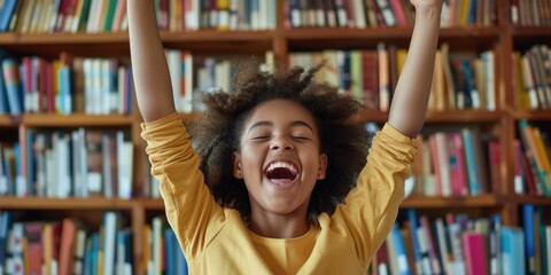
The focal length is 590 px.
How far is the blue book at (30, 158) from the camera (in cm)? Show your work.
Edges: (30, 129), (31, 195)
True span ≈ 24.1 cm
Span in the image = √((31 - 30)² + (195 - 129)²) = 66 px
Distance = focal length · true span / span in the image = 590 · 24.1 / 66 = 215.4 cm
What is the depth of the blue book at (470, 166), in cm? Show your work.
Edges: (466, 128), (475, 195)
True span ≈ 24.3 cm
Span in the image = √((475 - 466)² + (195 - 128)²) = 68 px
Distance = focal length · true span / span in the image = 590 · 24.3 / 68 = 210.8 cm
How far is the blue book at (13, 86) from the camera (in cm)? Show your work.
Edges: (9, 58), (14, 114)
True span ≈ 20.7 cm
Span in the image = √((14 - 9)² + (114 - 58)²) = 56 px
Distance = focal length · true span / span in the image = 590 · 20.7 / 56 = 218.1 cm
